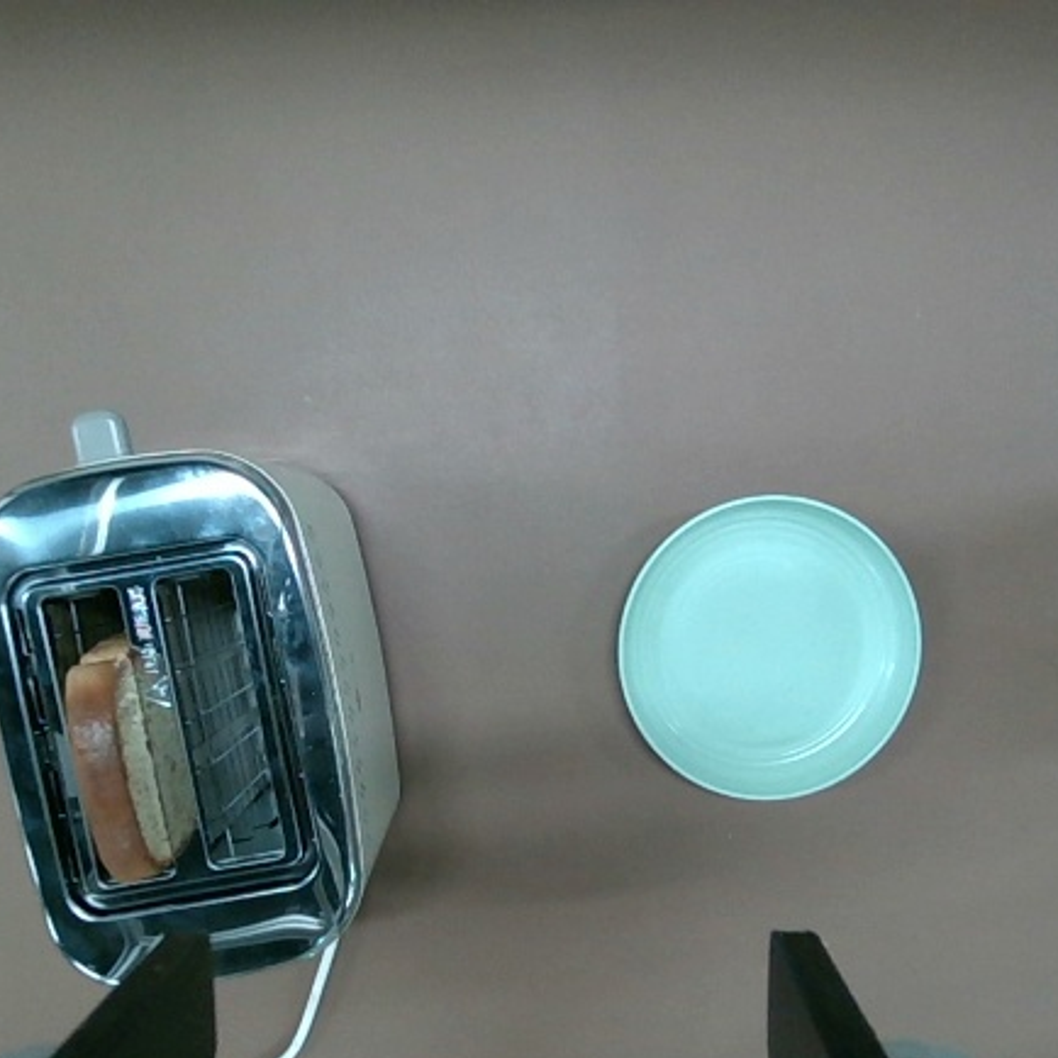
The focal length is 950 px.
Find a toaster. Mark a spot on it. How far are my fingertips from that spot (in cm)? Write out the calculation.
Where the fingertips would meet: pixel (494, 953), depth ≈ 16.4 cm
Toaster: pixel (208, 559), depth ≈ 42.8 cm
Forward = object depth - fingertip depth = 42.8 - 16.4 = 26.4 cm
Right of the fingertips ≈ -14.6 cm
Down from the fingertips ≈ -7.9 cm
Straight-line distance = √(forward² + right² + down²) = √(26.4² + (-14.6)² + (-7.9)²) = 31.2 cm
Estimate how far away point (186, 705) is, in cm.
44.6
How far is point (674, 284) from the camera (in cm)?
60.8
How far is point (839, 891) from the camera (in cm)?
64.9
